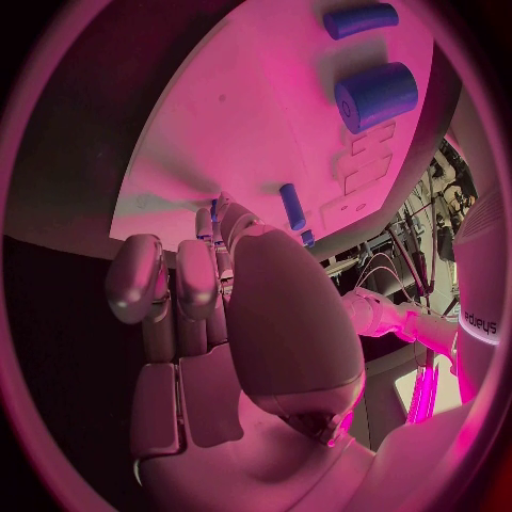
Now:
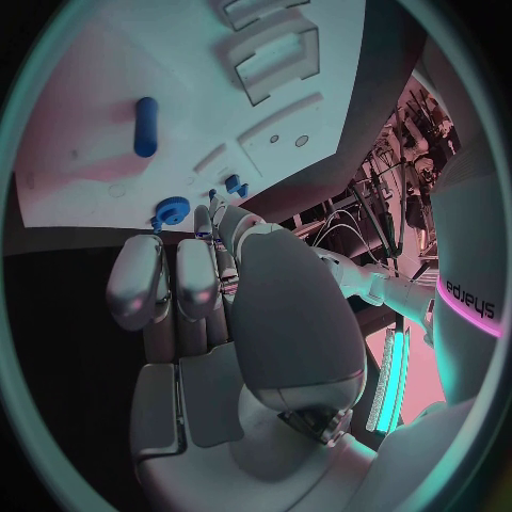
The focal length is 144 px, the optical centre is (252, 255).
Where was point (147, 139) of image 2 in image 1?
[298, 221]
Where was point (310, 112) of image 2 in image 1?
[371, 189]
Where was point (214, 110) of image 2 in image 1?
[316, 191]
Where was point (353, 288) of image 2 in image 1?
[388, 326]
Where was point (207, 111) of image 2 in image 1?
[312, 191]
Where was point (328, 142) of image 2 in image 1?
[377, 203]
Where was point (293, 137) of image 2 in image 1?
[356, 205]
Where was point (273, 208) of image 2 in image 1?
[321, 250]
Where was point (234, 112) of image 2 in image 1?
[326, 192]
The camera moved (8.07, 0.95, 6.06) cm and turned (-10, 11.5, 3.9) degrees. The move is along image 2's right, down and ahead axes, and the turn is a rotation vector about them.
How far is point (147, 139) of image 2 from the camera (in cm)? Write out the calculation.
Match in image 1: (298, 221)
Lens distortion: too large to triangulate
Depth by eye ~ 6.5 cm
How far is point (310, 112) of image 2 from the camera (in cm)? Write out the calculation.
Match in image 1: (371, 189)
Lens distortion: too large to triangulate
Depth by eye ~ 13.8 cm
